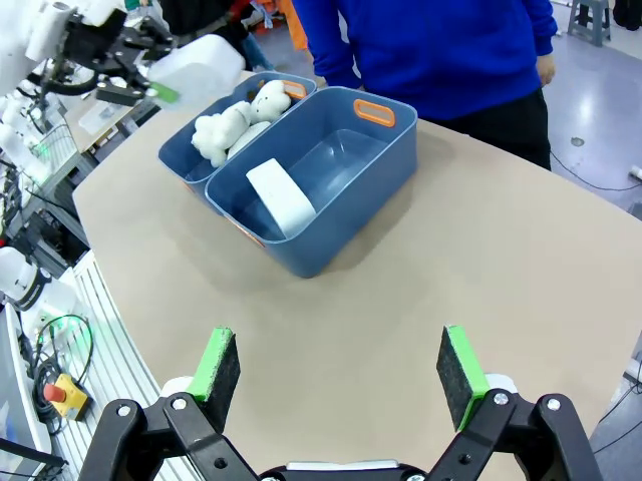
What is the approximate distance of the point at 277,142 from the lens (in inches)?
22.10

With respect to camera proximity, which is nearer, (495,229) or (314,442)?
(314,442)

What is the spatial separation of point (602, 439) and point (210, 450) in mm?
1344

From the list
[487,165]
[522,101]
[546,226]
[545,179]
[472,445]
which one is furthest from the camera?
[522,101]

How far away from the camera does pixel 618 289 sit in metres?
0.337

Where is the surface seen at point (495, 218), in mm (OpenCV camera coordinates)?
(230, -38, 446)

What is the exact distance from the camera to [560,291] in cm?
36.5

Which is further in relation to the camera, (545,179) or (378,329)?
(545,179)

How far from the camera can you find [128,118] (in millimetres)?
1741

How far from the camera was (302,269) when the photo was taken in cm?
45.7

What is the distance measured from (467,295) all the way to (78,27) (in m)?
0.563

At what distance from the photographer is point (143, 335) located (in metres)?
0.508

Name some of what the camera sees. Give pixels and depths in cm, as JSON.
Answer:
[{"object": "clock", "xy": [282, 197], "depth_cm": 45.8}, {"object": "basket", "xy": [345, 205], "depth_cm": 43.7}]

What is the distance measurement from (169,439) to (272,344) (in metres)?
0.355

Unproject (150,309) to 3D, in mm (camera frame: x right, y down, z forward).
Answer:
(-274, 99, 533)

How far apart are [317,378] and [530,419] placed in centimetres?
33.6

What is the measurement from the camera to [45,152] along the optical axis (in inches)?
69.52

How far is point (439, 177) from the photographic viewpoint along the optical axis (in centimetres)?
51.4
